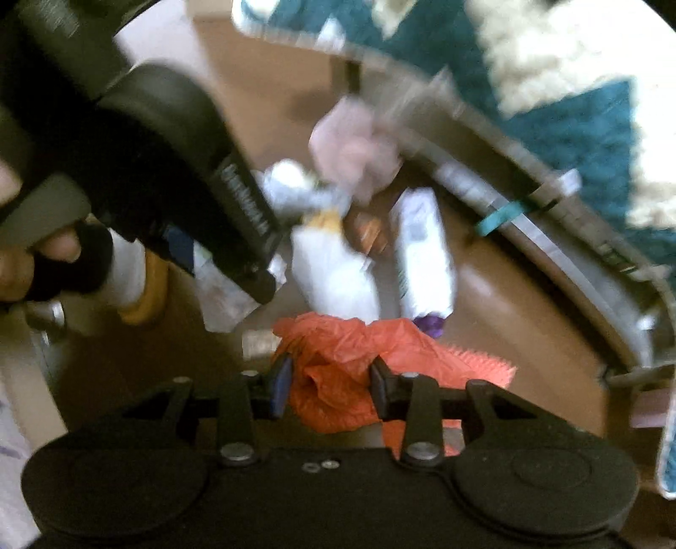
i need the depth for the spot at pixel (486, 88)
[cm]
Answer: 20.8 cm
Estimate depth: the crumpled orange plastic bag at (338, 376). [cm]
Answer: 12.7 cm
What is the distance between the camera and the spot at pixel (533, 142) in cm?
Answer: 21.2 cm
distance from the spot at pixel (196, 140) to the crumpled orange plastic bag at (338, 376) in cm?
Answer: 10.7 cm
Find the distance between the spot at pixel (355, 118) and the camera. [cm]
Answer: 36.5 cm
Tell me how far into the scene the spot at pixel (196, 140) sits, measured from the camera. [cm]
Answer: 9.4 cm
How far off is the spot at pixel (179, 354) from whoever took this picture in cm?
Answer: 37.3 cm
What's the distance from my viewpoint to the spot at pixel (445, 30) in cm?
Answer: 18.9 cm
